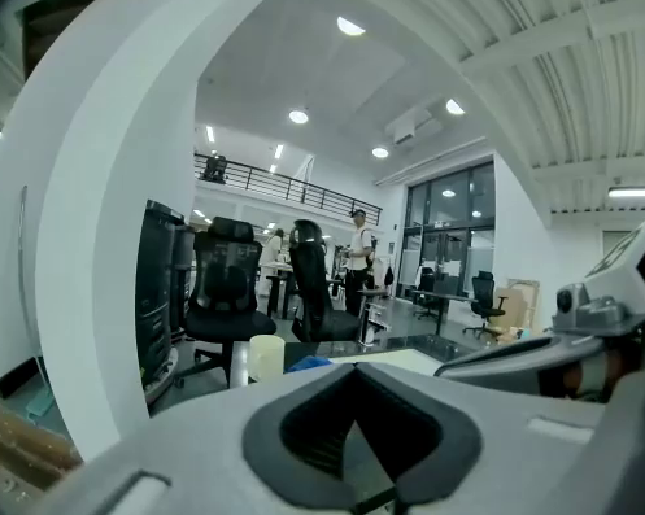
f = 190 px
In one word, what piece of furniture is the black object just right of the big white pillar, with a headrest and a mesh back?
Chair
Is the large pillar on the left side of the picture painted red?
No, it's white
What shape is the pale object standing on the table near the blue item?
Cylindrical
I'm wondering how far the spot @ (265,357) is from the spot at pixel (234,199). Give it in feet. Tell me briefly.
Somewhere around 20.3 feet.
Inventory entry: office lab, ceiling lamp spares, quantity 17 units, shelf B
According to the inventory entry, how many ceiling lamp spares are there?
17 units
